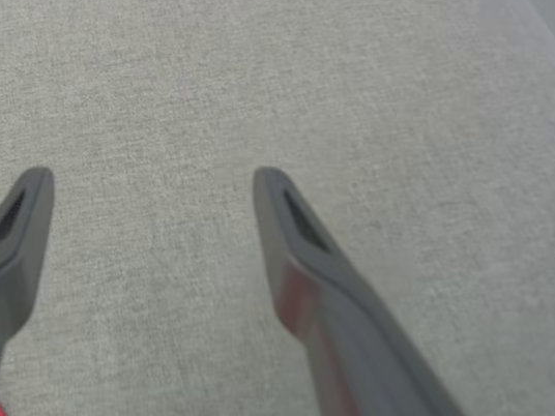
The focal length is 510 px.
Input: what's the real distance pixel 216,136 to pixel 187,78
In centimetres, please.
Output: ~3.4 centimetres
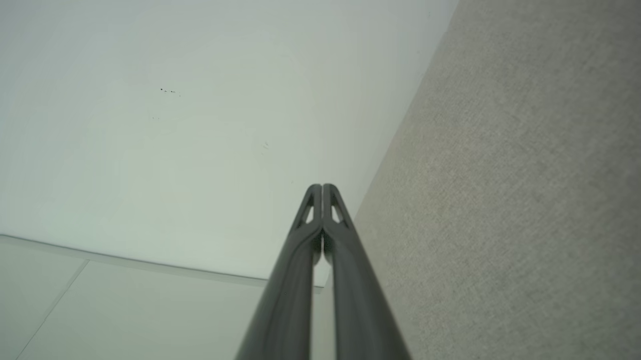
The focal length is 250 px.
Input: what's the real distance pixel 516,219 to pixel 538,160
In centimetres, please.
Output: ~4.2 centimetres
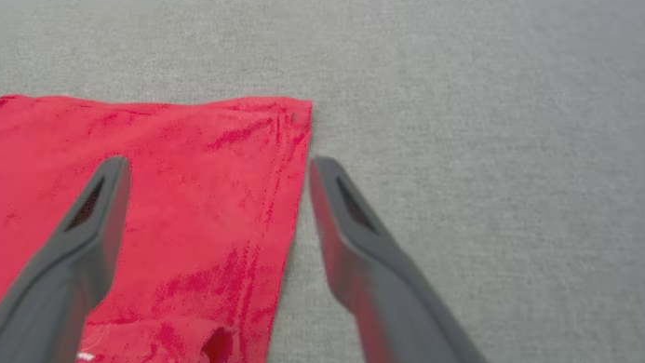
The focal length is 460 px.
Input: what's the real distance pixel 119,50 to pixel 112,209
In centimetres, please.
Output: ~27.2 centimetres
